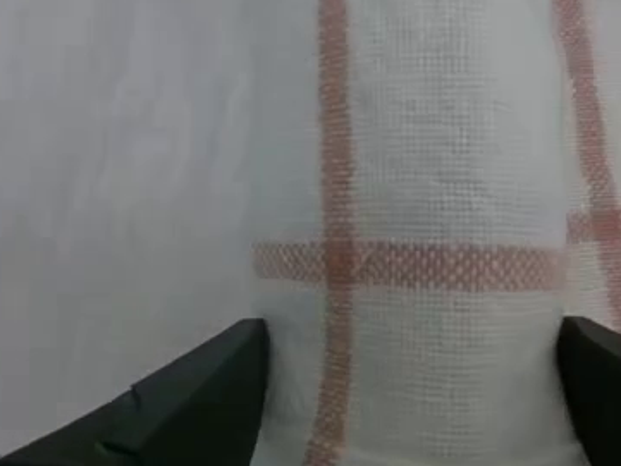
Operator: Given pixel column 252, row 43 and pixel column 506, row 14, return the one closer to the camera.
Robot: pixel column 506, row 14
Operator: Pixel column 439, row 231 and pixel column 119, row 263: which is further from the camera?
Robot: pixel column 119, row 263
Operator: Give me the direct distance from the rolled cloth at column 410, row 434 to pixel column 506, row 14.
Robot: 8.0 centimetres
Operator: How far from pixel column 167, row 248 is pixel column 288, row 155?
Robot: 3.9 centimetres
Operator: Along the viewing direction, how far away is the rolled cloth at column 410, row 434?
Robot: 9.7 centimetres
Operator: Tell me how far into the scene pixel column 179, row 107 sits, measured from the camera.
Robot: 13.7 centimetres
